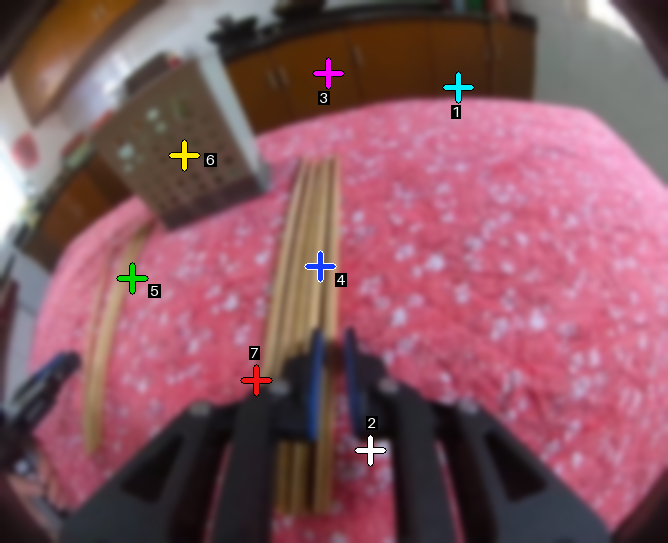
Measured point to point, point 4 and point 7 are 8 cm apart.
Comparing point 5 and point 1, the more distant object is point 1.
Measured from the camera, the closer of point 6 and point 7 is point 7.
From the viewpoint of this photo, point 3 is 101 cm away.
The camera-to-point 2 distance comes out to 10 cm.
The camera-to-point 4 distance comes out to 16 cm.
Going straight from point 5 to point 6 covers 14 cm.
